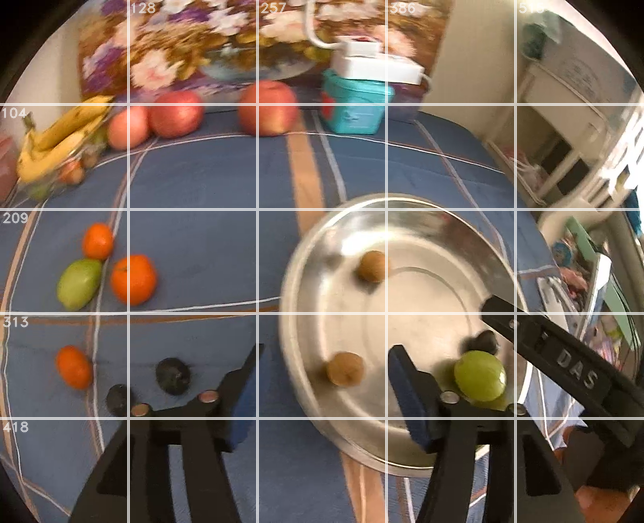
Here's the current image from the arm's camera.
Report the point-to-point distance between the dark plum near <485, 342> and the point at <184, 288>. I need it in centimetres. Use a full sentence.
The 3D distance between the dark plum near <485, 342> and the point at <184, 288> comes to 25.4 cm.
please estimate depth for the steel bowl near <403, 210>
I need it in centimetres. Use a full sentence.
From the viewpoint of this photo, the steel bowl near <403, 210> is 21.4 cm away.
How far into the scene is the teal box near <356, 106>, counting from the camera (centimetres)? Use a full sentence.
The teal box near <356, 106> sits 25.4 cm from the camera.
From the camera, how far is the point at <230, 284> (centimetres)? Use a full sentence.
The distance from the camera to the point at <230, 284> is 18.0 cm.
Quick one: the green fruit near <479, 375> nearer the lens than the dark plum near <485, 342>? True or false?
True
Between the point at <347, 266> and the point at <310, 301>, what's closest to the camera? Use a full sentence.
Depth-wise, of the point at <347, 266> and the point at <310, 301>, the nearer is the point at <310, 301>.
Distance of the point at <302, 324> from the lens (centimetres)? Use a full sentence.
Along the camera's viewing axis, the point at <302, 324> is 15.7 cm out.
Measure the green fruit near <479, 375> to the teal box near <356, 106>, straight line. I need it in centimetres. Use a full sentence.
The distance separating the green fruit near <479, 375> and the teal box near <356, 106> is roughly 32.2 cm.
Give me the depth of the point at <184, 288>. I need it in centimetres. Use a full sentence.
In camera coordinates, the point at <184, 288> has a depth of 17.1 cm.
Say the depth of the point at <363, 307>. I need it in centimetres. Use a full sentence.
From where the picture was taken, the point at <363, 307> is about 19.3 cm away.
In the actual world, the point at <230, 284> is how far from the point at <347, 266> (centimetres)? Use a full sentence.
Measured in 3D, the distance from the point at <230, 284> to the point at <347, 266> is 9.5 cm.
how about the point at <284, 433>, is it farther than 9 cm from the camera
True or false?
True
